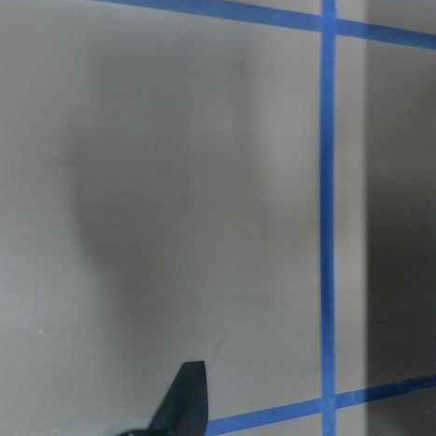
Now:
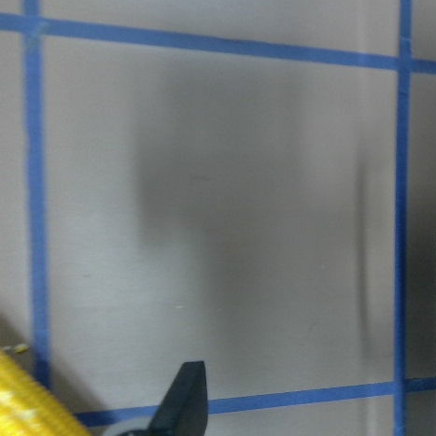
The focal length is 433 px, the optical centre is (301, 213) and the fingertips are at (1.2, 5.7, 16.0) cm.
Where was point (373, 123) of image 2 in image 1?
[290, 94]
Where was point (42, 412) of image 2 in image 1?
out of view
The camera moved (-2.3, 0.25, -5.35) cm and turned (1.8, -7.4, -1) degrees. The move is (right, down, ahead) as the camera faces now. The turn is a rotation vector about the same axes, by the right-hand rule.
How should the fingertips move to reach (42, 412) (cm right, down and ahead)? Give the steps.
Match in image 1: out of view, so can't triangulate
Estimated depth ≈ 24.0 cm
Right of the camera = (x - centre x) · depth / focal length = (42 - 301) · 24.0 / 433 = -14.4 cm
Down from the camera = (y - centre y) · depth / focal length = (412 - 213) · 24.0 / 433 = 11.0 cm
From the fingertips = (right, down, depth) - fingertips = (-14.4, 11.0, 24.0) - (1.2, 5.7, 16.0) = (-15.6, 5.3, 8.0) cm
Would the fingertips close on that exact spot? no
